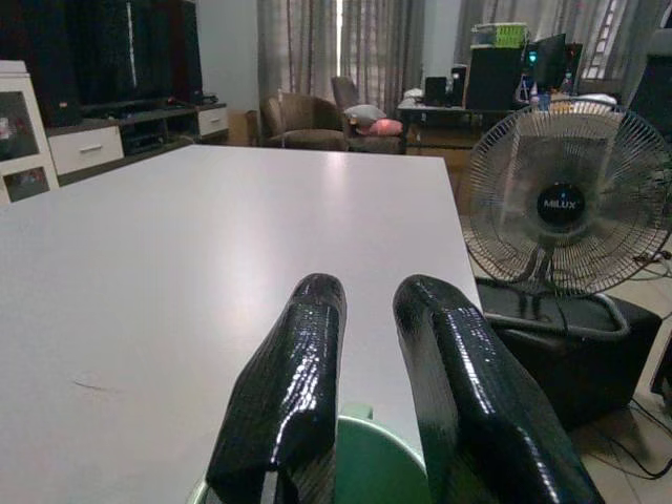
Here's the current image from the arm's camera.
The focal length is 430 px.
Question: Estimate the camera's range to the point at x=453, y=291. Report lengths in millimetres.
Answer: 87 mm

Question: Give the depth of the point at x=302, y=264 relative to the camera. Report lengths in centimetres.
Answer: 49 cm

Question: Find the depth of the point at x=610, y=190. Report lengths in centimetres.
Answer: 91 cm

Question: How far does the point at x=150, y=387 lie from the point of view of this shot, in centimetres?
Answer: 30 cm

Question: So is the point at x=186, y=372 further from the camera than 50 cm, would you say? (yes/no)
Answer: no

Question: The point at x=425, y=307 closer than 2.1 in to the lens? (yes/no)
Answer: no

